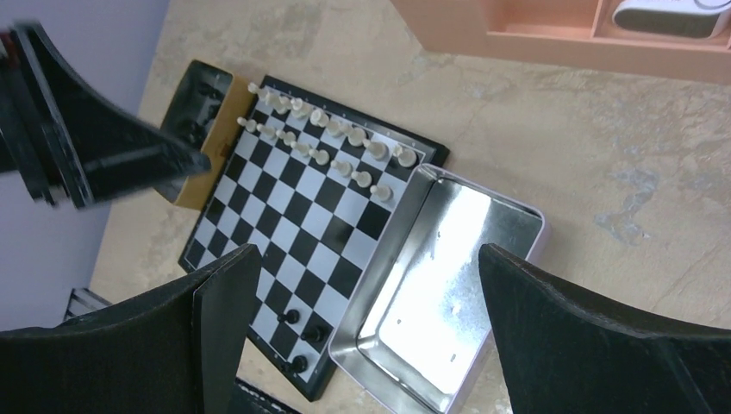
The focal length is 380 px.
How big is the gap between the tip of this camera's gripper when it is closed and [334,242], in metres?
0.241

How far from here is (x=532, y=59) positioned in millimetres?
332

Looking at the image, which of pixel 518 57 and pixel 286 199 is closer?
pixel 518 57

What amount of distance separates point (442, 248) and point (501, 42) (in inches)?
7.41

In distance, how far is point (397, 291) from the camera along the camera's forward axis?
0.357 meters

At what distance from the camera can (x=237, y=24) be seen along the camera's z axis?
56.9 centimetres

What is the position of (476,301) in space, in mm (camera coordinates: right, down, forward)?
(89, 76, 321)

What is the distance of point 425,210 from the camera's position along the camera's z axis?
35.5cm

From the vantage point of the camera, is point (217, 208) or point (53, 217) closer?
point (217, 208)

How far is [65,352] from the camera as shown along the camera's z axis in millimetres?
56

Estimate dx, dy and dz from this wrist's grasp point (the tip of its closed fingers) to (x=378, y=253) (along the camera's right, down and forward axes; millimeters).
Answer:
(7, 21, 189)

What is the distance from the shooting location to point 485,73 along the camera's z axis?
356 mm

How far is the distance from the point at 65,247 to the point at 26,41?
596 millimetres

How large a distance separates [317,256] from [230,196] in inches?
6.49

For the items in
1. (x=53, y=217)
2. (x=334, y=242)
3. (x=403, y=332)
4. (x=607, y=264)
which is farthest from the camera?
(x=53, y=217)

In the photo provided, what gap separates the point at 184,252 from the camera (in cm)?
50.7

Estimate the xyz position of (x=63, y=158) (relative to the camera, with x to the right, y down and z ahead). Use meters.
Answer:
(-0.173, -0.031, 0.206)

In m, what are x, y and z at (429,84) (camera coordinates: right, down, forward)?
(0.059, -0.132, 0.384)

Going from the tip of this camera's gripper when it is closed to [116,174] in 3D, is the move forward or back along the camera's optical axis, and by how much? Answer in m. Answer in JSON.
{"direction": "forward", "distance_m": 0.083}

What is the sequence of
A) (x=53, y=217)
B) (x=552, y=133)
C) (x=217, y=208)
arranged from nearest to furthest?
(x=552, y=133) < (x=217, y=208) < (x=53, y=217)

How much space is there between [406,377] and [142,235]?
488 mm

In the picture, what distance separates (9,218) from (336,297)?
56.7 cm

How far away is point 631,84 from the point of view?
11.57 inches

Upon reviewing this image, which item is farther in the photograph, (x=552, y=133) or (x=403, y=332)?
(x=403, y=332)

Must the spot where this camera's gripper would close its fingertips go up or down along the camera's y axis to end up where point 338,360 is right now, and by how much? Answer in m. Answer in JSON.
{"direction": "down", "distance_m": 0.113}

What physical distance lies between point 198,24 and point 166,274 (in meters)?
0.414

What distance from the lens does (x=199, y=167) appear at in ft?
0.878
